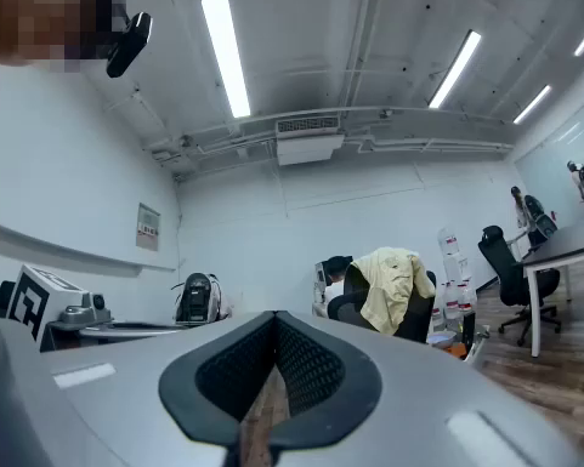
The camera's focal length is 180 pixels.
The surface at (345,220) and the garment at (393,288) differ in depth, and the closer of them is the garment at (393,288).
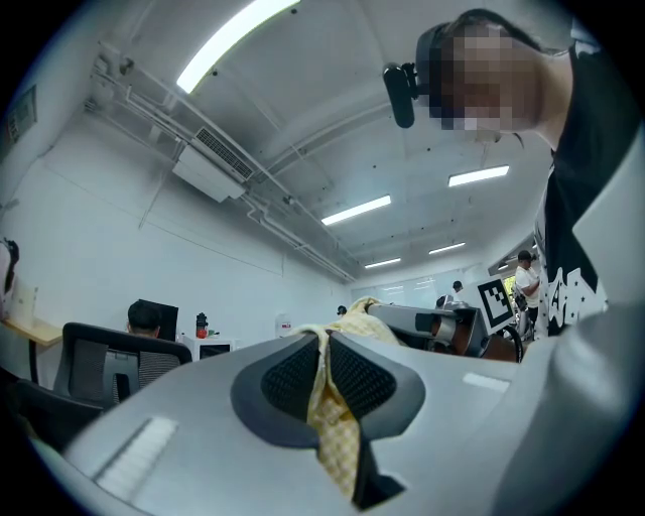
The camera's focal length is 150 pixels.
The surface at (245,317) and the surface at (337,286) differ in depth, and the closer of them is the surface at (245,317).
